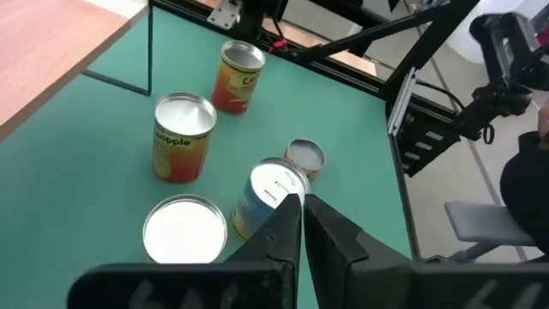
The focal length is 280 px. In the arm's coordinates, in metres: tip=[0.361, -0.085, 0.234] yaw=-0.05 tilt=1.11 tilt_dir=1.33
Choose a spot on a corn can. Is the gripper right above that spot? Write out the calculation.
Corn can: at (237, 78)
Where the gripper would land: below the image
Gap right in the image: about -0.016 m
Gap up in the image: about 0.302 m
Image right, in the arm's axes = (cos(yaw), sin(yaw)) = (cos(-0.05), sin(-0.05)) = (0.999, -0.050)
Image up, in the arm's axes = (-sin(yaw), cos(yaw)) = (0.050, 0.999)
Move = gap right * image right + gap up * image up = -0.016 * (0.999, -0.050) + 0.302 * (0.050, 0.999) = (-0.001, 0.302) m
Target = tip + move = (0.361, -0.085) + (-0.001, 0.302) = (0.360, 0.217) m
Distance to move = sqrt((-0.001)^2 + 0.302^2) = 0.302 m
Lined up (within 0.02 m)? 0.302 >= 0.02, so no
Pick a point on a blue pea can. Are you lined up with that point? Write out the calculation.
Blue pea can: at (266, 193)
Where the gripper would land: below the image
Gap right in the image: about 0.031 m
Gap up in the image: about 0.102 m
Image right, in the arm's axes = (cos(yaw), sin(yaw)) = (cos(-0.05), sin(-0.05)) = (0.999, -0.050)
Image up, in the arm's axes = (-sin(yaw), cos(yaw)) = (0.050, 0.999)
Move = gap right * image right + gap up * image up = 0.031 * (0.999, -0.050) + 0.102 * (0.050, 0.999) = (0.036, 0.100) m
Target = tip + move = (0.361, -0.085) + (0.036, 0.100) = (0.397, 0.015) m
Distance to move = sqrt(0.036^2 + 0.100^2) = 0.106 m
Lined up (within 0.02 m)? 0.106 >= 0.02, so no
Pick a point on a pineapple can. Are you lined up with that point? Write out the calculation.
Pineapple can: at (183, 137)
Where the gripper would land: below the image
Gap right in the image: about -0.063 m
Gap up in the image: about 0.149 m
Image right, in the arm's axes = (cos(yaw), sin(yaw)) = (cos(-0.05), sin(-0.05)) = (0.999, -0.050)
Image up, in the arm's axes = (-sin(yaw), cos(yaw)) = (0.050, 0.999)
Move = gap right * image right + gap up * image up = -0.063 * (0.999, -0.050) + 0.149 * (0.050, 0.999) = (-0.055, 0.152) m
Target = tip + move = (0.361, -0.085) + (-0.055, 0.152) = (0.306, 0.067) m
Distance to move = sqrt((-0.055)^2 + 0.152^2) = 0.162 m
Lined up (within 0.02 m)? 0.162 >= 0.02, so no
